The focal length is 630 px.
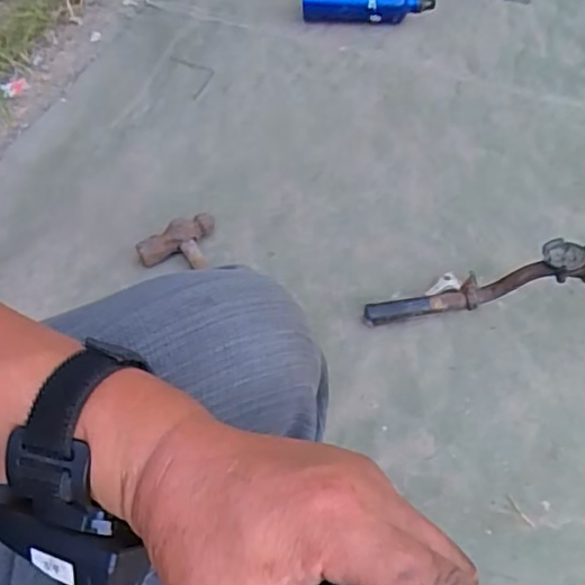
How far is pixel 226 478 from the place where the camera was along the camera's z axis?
0.733 feet

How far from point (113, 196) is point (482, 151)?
59.7 cm

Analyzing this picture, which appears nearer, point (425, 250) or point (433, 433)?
point (433, 433)

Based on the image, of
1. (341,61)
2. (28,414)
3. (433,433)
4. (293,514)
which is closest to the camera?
(293,514)

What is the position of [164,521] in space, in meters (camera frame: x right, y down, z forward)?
(-0.046, 0.082, 0.220)

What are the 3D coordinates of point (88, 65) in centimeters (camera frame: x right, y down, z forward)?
(-38.2, -41.9, 124.1)

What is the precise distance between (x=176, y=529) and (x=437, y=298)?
70.4cm

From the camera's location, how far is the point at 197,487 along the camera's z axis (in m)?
0.223

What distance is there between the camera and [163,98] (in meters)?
1.171

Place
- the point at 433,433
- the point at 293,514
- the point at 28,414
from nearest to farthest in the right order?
1. the point at 293,514
2. the point at 28,414
3. the point at 433,433

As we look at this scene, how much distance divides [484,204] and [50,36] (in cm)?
88.8

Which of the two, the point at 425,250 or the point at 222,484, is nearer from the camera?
the point at 222,484

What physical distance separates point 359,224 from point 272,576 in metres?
0.809

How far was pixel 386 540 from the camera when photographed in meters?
0.199

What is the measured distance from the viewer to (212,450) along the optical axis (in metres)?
0.236

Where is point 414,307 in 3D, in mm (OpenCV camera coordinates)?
(168, 23, 875)

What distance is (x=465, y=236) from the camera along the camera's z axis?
3.097ft

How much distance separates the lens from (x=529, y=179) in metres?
0.989

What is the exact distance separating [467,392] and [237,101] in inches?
25.32

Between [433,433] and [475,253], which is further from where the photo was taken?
[475,253]

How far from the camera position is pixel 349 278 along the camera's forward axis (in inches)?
36.37

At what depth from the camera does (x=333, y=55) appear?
1151mm

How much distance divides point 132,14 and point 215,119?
397 millimetres
